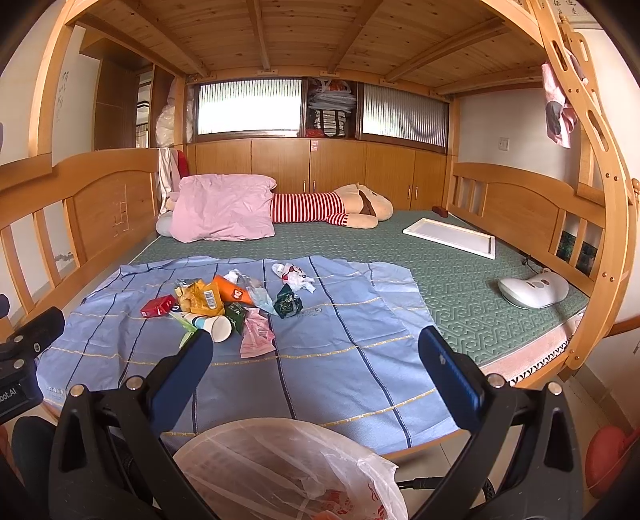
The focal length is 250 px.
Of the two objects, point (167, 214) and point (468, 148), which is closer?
point (167, 214)

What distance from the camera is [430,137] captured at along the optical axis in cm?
156.3

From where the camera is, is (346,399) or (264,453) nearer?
(264,453)

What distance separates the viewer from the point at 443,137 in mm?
1566

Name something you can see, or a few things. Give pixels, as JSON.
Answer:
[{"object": "thin plastic bag", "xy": [280, 476]}]

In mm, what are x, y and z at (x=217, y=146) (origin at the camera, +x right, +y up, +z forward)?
(-645, 741, 1392)

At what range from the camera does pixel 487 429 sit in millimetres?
43

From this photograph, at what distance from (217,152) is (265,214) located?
2.225ft

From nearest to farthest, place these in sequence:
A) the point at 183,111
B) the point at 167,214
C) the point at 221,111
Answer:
the point at 167,214
the point at 183,111
the point at 221,111

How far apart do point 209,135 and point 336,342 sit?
5.189 feet

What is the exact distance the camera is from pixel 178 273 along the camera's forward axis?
0.730 m

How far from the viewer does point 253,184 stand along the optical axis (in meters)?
1.209

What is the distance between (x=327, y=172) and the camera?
1.561 meters

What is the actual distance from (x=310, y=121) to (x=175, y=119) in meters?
0.942

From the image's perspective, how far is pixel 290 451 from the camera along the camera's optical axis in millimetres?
258

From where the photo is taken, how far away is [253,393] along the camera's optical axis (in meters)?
0.366

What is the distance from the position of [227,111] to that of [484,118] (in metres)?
1.747

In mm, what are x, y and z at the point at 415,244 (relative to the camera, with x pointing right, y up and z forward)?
(452, 70, 1063)
